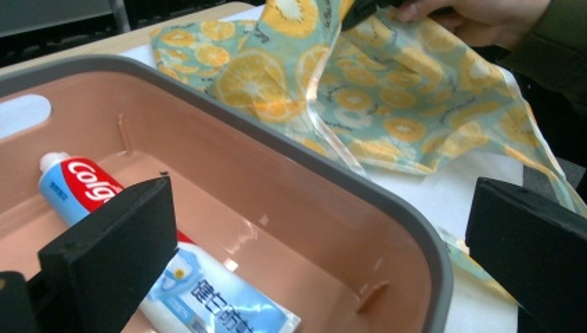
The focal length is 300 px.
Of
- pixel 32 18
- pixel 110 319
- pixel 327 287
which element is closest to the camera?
pixel 110 319

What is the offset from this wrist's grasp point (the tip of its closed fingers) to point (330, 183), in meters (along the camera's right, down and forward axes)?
(0.011, 0.002, 0.054)

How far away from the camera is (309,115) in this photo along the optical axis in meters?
0.214

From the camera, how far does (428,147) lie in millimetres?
330

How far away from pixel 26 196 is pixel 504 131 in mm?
434

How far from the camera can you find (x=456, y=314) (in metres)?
0.207

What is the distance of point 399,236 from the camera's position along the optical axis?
153 mm

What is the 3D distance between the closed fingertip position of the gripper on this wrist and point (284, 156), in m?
0.066

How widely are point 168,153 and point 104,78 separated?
0.071m

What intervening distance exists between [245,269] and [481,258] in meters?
0.158

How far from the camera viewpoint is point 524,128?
12.04 inches

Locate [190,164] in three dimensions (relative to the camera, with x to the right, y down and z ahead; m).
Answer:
(-0.082, -0.002, 0.239)

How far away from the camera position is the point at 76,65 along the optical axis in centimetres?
20.8

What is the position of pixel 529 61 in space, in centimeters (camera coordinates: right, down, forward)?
(25.3, -11.3, 32.0)

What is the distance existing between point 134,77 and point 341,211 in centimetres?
17.7

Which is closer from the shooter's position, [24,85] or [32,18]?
[24,85]

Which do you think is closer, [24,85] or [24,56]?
[24,85]

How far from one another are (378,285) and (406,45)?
0.781ft

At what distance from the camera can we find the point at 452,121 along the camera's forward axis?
344mm

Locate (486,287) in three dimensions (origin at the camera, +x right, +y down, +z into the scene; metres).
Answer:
(0.144, 0.090, 0.223)

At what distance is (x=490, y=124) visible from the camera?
320mm

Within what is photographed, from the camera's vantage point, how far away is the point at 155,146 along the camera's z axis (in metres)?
0.254

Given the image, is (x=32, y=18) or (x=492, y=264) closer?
(x=492, y=264)

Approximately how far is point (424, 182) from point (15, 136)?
329 millimetres

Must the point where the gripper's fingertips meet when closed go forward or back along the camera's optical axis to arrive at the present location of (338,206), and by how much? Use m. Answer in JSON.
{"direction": "forward", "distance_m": 0.059}

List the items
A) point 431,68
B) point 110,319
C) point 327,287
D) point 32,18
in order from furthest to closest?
point 32,18 → point 431,68 → point 327,287 → point 110,319

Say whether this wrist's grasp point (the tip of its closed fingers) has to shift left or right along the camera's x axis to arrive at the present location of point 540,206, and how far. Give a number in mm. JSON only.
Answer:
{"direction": "right", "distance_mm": 47}
